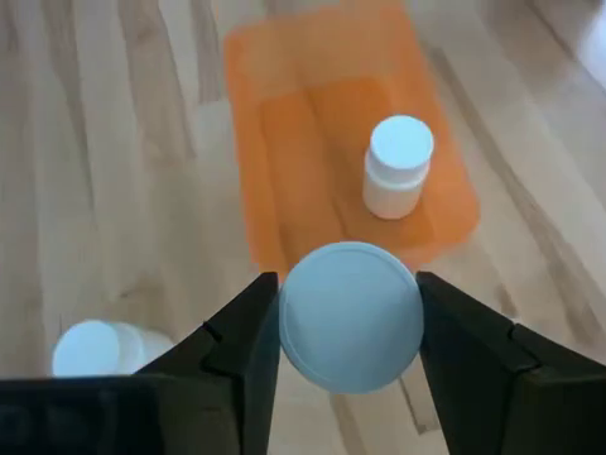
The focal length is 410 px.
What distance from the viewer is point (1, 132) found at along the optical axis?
36.0 centimetres

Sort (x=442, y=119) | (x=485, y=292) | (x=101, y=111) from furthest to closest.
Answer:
(x=101, y=111) → (x=442, y=119) → (x=485, y=292)

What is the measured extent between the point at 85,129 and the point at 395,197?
0.268m

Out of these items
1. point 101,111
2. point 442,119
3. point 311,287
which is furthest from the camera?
point 101,111

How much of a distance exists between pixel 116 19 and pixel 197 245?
25.2 cm

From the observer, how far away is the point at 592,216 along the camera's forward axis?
0.275 metres

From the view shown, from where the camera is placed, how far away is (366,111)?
32.5cm

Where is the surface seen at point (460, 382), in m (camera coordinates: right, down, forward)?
(0.030, 0.030, 0.077)

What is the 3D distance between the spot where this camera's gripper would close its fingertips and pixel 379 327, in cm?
1.5

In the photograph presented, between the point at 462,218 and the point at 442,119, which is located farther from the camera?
the point at 442,119

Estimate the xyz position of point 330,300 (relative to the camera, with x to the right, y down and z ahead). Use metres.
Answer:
(0.007, 0.017, 0.098)

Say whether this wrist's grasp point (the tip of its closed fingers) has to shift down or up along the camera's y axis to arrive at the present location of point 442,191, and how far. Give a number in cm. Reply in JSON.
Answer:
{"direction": "up", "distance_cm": 4.4}

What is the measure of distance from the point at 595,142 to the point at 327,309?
0.299m

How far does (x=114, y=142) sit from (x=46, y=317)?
0.145 m

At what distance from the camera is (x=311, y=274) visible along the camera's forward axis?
10.0 centimetres

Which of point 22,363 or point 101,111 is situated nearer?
point 22,363

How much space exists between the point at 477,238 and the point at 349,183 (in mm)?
99

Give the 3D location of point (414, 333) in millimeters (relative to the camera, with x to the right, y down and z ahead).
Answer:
(26, 25, 95)

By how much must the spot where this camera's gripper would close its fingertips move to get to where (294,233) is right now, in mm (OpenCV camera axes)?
(-20, -14, 187)

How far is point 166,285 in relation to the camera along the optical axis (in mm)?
293

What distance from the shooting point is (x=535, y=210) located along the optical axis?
281 mm

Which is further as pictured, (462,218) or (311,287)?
(462,218)

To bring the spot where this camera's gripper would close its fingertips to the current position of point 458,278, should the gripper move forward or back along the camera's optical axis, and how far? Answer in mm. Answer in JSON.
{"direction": "forward", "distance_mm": 162}

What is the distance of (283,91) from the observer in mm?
341

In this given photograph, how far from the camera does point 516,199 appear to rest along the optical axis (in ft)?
0.936

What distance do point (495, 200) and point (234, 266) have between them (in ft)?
0.628

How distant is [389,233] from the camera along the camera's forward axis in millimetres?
288
